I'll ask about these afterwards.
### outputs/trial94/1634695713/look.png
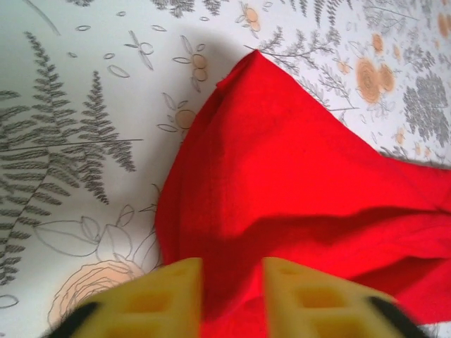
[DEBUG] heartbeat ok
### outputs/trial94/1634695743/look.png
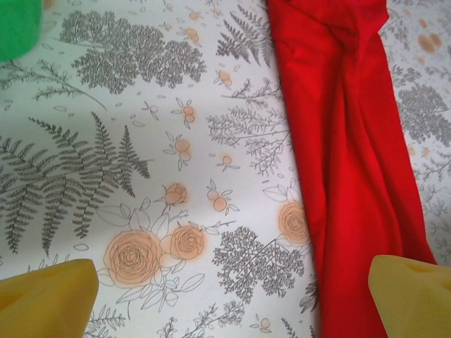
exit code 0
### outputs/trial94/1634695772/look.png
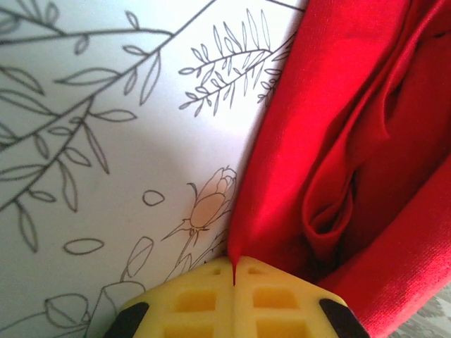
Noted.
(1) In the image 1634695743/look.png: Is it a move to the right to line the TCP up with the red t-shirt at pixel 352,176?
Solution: Yes
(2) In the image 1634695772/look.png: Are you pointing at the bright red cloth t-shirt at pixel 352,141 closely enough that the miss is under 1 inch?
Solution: No
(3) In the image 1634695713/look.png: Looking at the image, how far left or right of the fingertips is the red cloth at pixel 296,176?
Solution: Just about 1.7 inches right.
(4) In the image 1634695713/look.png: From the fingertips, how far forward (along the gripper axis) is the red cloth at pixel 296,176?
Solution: About 3.7 inches.
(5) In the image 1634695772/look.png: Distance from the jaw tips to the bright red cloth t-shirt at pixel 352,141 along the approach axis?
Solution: Around 1.1 inches forward.
